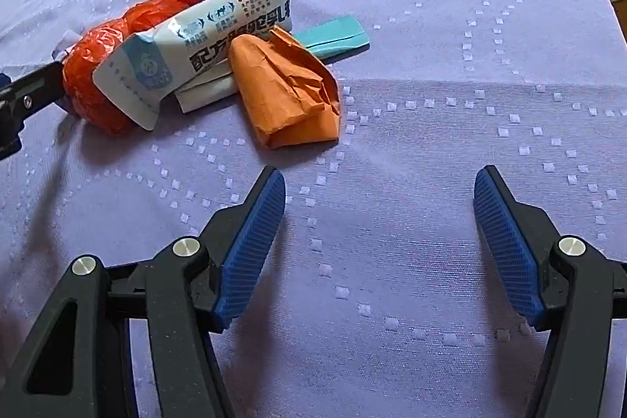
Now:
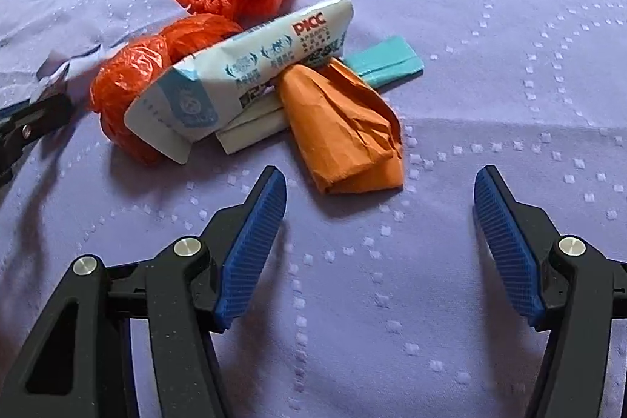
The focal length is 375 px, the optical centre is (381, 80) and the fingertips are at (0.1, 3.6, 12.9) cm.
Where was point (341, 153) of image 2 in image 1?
[278, 107]
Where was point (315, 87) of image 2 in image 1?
[258, 51]
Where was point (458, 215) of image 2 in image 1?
[391, 168]
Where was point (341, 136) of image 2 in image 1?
[278, 91]
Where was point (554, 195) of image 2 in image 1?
[486, 149]
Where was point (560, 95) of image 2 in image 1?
[498, 56]
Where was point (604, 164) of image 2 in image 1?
[541, 119]
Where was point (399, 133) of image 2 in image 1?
[336, 92]
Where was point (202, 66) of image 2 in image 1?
[158, 32]
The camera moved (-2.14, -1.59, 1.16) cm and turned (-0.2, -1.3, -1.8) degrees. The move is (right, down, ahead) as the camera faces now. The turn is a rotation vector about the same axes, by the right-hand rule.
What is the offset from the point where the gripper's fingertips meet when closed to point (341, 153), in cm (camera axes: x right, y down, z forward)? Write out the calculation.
In image 1: (278, 107)
Lens distortion: small
With the camera's turn undone = (278, 107) rotated by (0.2, 1.3, 1.8) degrees = (286, 102)
Disparity in x = 286 - 341 = -55 px
Pixels from centre = 286 - 381 = -95 px
Depth = (focal length * move right - pixels from centre * move ahead) / disparity = (375 * (-2.14) - (-95) * 1.16) / (-55) = (-802.5 - (-110.2)) / (-55) = -692.3 / (-55) = 12.6 cm
Right of the camera = (x - centre x) * depth / focal length = (341 - 381) * 12.6 / 375 = -1.3 cm
Down from the camera = (y - centre y) * depth / focal length = (153 - 80) * 12.6 / 375 = 2.5 cm
From the fingertips = (right, down, depth) - fingertips = (-1.3, 2.5, 12.6) - (0.1, 3.6, 12.9) = (-1.4, -1.1, -0.3) cm
Between the fingers? maybe
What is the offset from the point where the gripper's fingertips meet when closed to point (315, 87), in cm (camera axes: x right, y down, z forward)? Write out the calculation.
In image 1: (258, 51)
Lens distortion: too large to triangulate
Depth: about 13.3 cm
Right of the camera = (x - centre x) * depth / focal length = (315 - 381) * 13.3 / 375 = -2.3 cm
Down from the camera = (y - centre y) * depth / focal length = (87 - 80) * 13.3 / 375 = 0.2 cm
From the fingertips = (right, down, depth) - fingertips = (-2.3, 0.2, 13.3) - (0.1, 3.6, 12.9) = (-2.4, -3.4, 0.4) cm
Between the fingers? no
